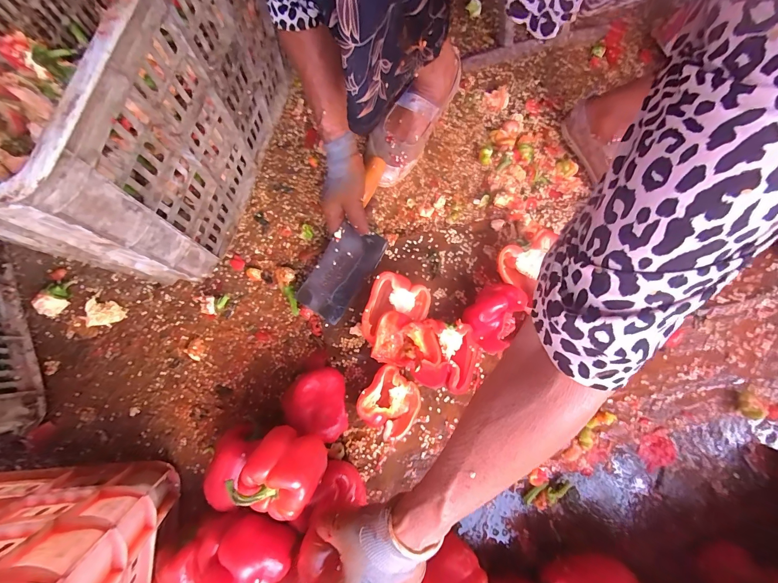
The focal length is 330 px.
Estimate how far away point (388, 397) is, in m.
0.440
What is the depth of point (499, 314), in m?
0.449
